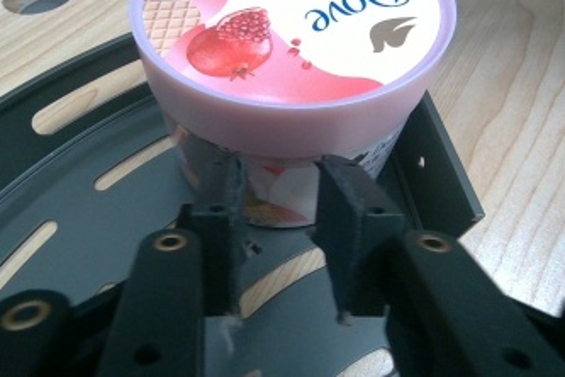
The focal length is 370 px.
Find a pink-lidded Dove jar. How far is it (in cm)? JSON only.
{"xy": [292, 55], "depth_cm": 9.8}
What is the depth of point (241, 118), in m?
0.09
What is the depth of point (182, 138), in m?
0.10
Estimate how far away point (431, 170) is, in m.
0.13
